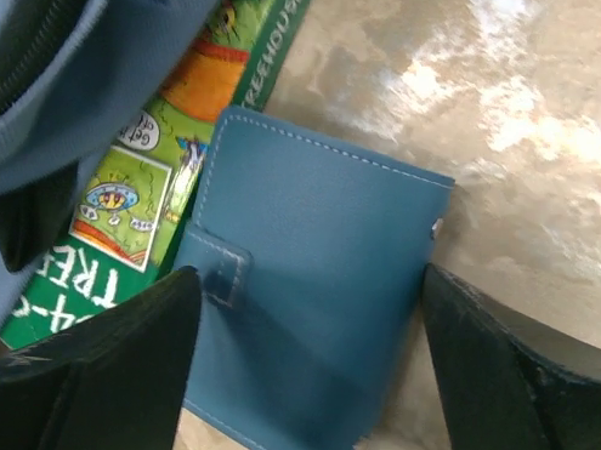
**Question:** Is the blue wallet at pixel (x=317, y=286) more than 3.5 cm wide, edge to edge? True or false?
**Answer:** True.

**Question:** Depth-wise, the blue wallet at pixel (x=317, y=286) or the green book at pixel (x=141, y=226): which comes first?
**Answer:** The blue wallet.

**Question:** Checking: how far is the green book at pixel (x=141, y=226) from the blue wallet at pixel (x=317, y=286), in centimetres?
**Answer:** 7.0 cm.

